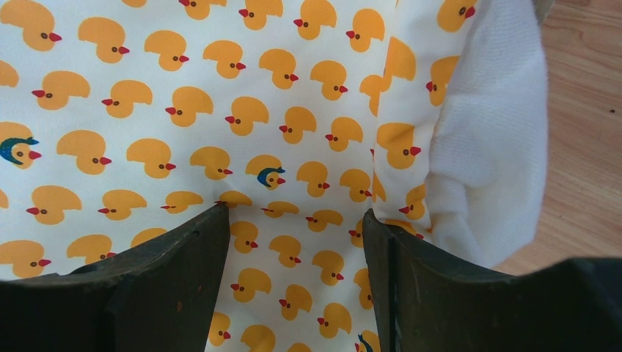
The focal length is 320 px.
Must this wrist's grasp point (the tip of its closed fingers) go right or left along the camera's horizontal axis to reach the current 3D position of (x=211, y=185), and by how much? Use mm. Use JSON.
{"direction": "left", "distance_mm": 38}

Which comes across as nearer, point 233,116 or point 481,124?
point 481,124

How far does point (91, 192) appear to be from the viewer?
13.9 cm

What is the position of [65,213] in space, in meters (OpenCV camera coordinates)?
(-0.108, 0.017, 0.139)

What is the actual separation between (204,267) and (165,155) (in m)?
0.055

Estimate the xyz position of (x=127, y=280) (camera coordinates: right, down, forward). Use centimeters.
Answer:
(-3.9, 2.3, 6.7)

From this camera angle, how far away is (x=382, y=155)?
118mm

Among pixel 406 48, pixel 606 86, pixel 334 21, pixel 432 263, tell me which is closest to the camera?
pixel 432 263

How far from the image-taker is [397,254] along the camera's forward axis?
3.63 inches

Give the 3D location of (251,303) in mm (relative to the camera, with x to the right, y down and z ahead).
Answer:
(-27, 62, 151)

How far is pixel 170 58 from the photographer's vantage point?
130 mm

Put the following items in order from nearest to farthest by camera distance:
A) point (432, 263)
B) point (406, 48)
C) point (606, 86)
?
point (432, 263) → point (406, 48) → point (606, 86)

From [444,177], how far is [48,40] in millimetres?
165

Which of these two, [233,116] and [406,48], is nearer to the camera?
[406,48]

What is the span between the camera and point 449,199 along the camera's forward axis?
123 mm

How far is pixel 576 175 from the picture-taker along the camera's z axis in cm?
21.1

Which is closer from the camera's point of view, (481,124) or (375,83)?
(481,124)

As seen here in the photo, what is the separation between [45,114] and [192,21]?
0.238 feet

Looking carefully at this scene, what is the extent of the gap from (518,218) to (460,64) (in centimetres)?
6.3

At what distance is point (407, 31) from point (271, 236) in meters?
0.103

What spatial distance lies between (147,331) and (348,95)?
111mm

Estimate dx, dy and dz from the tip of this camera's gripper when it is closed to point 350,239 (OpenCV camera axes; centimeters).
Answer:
(2.6, 1.3, 0.2)

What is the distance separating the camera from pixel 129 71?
13.0cm

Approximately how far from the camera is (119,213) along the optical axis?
0.142m

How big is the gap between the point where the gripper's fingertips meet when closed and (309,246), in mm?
18

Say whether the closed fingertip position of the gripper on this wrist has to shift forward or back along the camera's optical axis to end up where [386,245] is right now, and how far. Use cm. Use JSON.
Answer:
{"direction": "back", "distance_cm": 4.8}

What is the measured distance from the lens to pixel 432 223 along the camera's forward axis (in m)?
0.125
